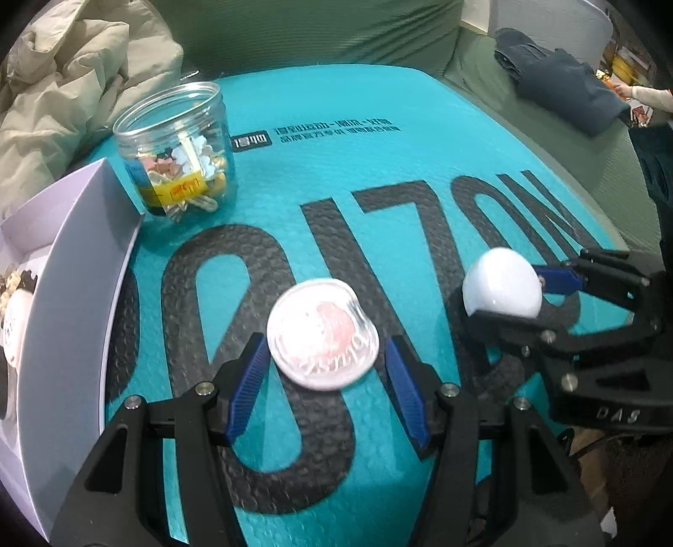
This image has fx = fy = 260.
Let me know the depth of the surface at (168, 446).
[A] 3.3 inches [B] 9.4 inches [C] 5.6 inches
A
distance camera the surface at (491, 248)
[A] 6.6 inches [B] 13.2 inches
A
Judging from the image, how far is the surface at (491, 248) from the surface at (382, 66)?
[A] 11.6 inches [B] 18.1 inches
B
Depth ordering question: the surface at (169, 236) in front of the surface at (382, 66) relative to the camera?
[A] No [B] Yes
B
